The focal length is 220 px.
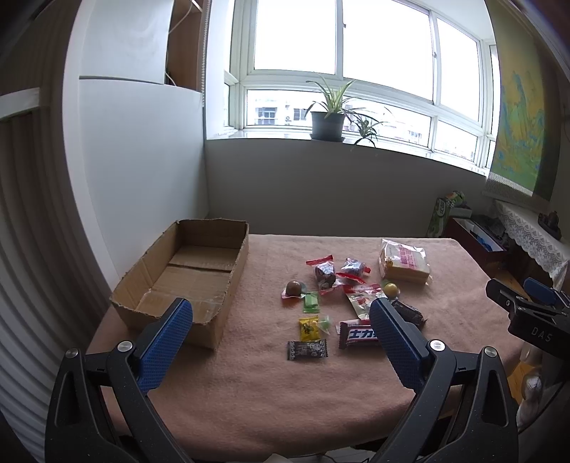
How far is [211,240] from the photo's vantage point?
1.466 ft

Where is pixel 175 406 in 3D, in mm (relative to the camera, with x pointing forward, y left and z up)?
(170, 119, -190)

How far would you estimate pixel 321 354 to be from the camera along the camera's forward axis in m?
0.245

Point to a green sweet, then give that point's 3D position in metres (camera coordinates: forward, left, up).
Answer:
[311,302], at (0.328, -0.047, -0.102)

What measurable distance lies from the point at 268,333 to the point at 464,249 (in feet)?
1.856

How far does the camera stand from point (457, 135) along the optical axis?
1354 millimetres

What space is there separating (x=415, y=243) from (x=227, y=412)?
540mm

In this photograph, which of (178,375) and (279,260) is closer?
(178,375)

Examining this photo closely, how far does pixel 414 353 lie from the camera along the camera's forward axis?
2.44 inches

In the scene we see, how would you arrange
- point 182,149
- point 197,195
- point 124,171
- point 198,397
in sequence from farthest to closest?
point 197,195
point 182,149
point 124,171
point 198,397

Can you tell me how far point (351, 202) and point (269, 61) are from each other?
1.167 meters

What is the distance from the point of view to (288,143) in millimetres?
781

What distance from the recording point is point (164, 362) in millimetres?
71

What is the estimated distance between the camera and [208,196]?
2.889 ft

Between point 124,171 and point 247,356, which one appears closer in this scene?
point 247,356

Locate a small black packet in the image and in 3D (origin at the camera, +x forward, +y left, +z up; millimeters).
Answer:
(307, 349), at (251, -33, -143)

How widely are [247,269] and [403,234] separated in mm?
891

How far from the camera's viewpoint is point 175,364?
21.9 centimetres

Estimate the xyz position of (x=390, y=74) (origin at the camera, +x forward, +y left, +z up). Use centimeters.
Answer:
(117.3, -83.8, 124.2)
